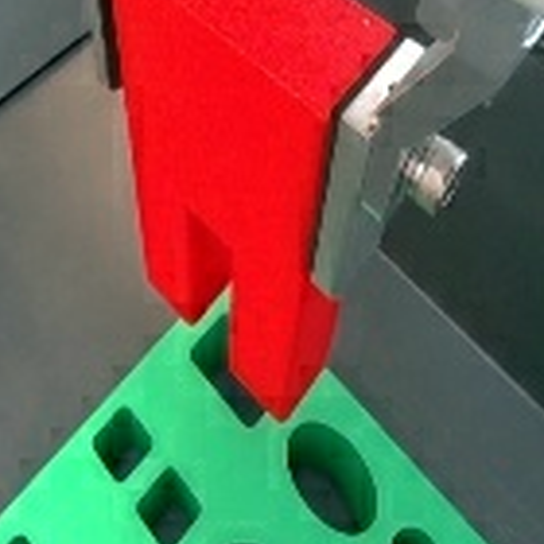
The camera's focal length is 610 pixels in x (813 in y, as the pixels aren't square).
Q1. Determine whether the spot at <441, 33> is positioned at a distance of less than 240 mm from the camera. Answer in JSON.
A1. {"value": true}

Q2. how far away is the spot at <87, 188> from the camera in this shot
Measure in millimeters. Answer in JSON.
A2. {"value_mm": 470}

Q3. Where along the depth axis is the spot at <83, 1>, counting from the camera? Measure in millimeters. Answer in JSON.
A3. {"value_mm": 541}

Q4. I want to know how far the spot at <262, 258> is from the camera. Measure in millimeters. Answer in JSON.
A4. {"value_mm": 146}

